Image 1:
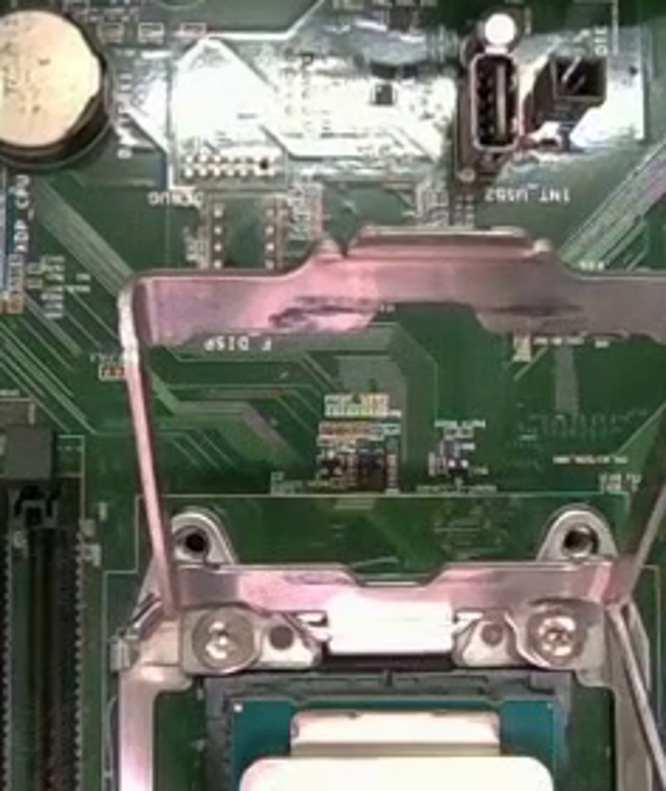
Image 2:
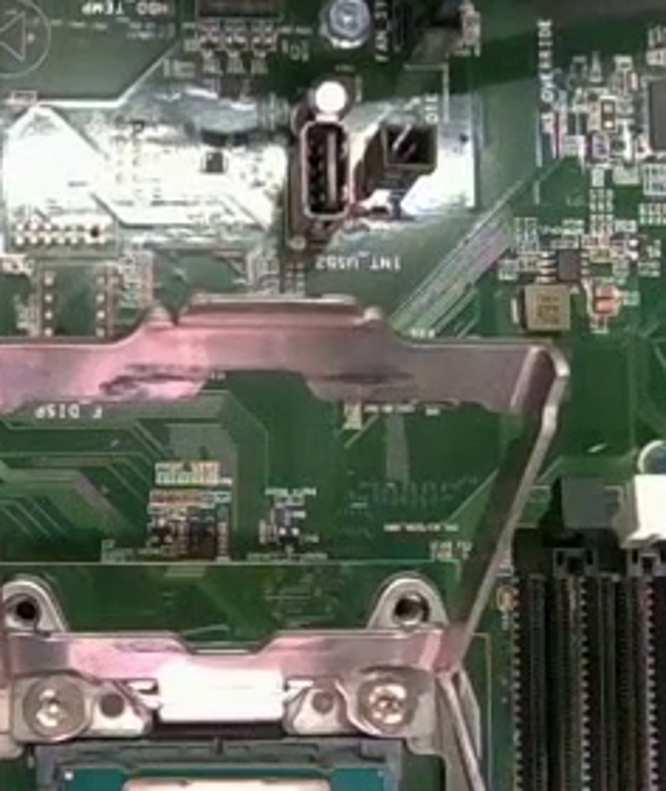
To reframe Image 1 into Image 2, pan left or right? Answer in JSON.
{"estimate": "right"}
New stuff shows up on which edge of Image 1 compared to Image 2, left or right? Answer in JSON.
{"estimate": "left"}
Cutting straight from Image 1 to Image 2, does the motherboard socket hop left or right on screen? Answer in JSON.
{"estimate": "left"}
